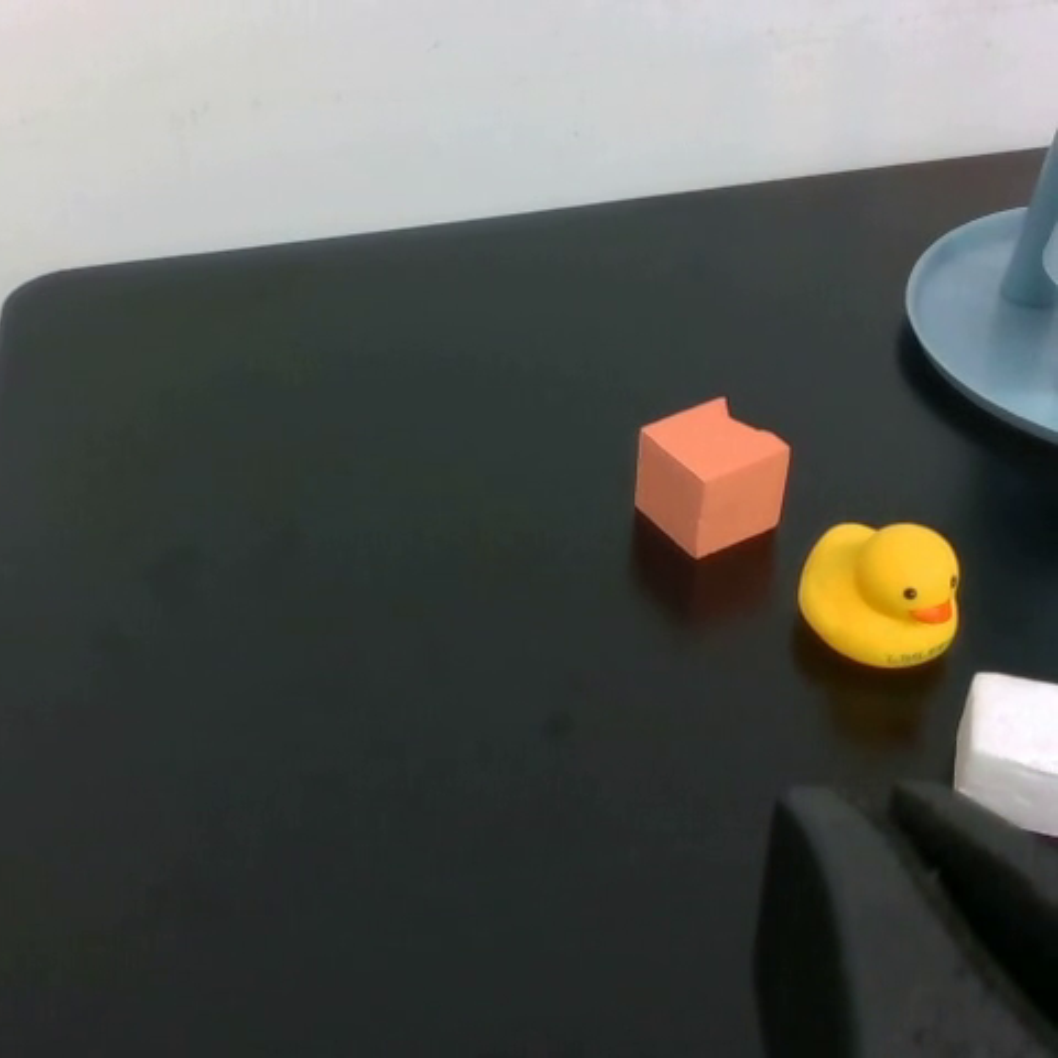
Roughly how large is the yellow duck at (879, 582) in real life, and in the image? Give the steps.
True size ≈ 4.4 cm
Edges: (879, 530), (879, 666)
Size in pixels = 666 - 530 = 136 px
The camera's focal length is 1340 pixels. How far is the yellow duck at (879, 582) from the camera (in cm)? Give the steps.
Depth = focal length × true size / size in pixels = 1340 × 4.4 / 136 = 43.4 cm
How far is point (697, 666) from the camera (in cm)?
43.9
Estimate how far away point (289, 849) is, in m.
0.40
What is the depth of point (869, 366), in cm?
56.0
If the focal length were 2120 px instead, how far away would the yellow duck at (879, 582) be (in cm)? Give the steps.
Depth = focal length × true size / size in pixels = 2120 × 4.4 / 136 = 68.6 cm
